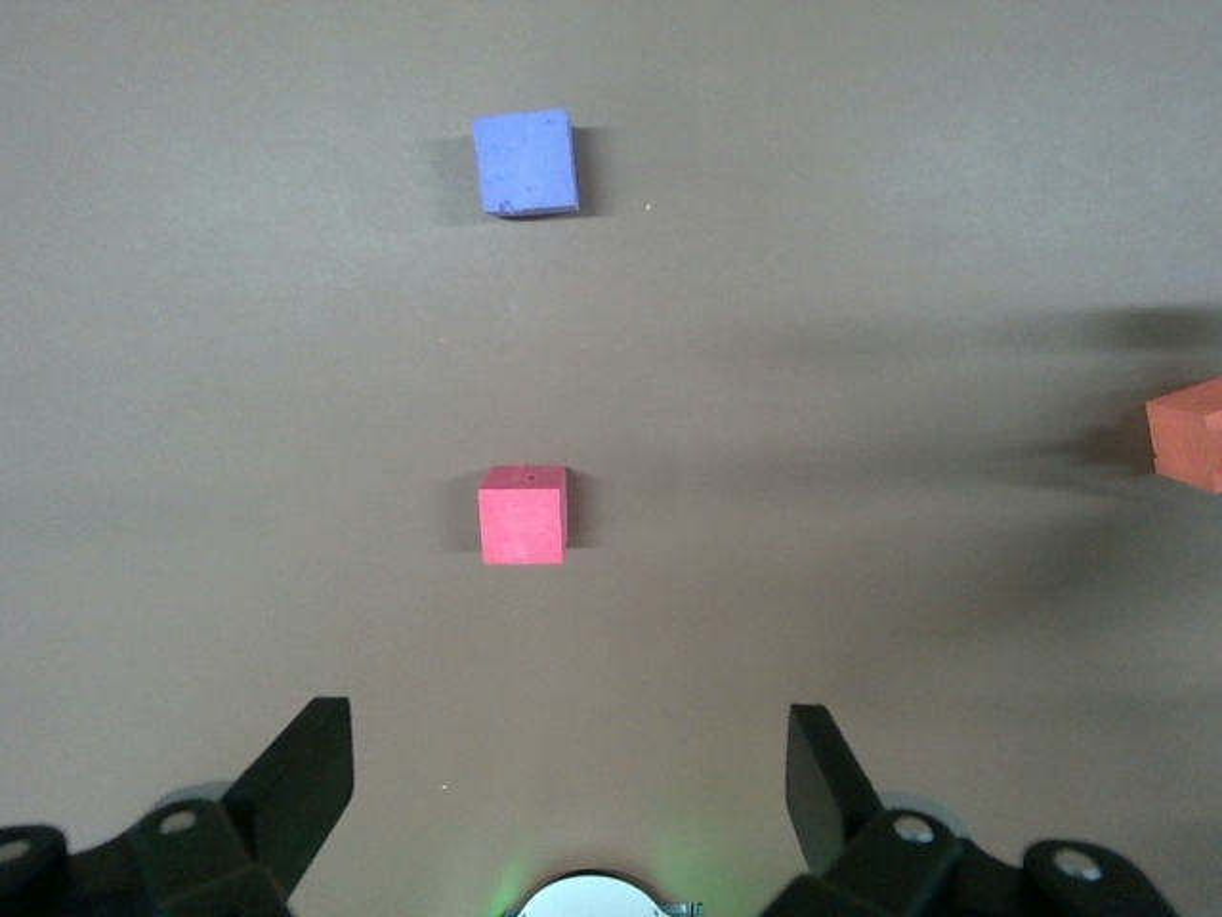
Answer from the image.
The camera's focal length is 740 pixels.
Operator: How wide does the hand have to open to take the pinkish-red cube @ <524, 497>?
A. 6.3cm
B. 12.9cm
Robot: A
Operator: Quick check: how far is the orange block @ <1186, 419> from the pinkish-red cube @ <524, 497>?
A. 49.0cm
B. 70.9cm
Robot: A
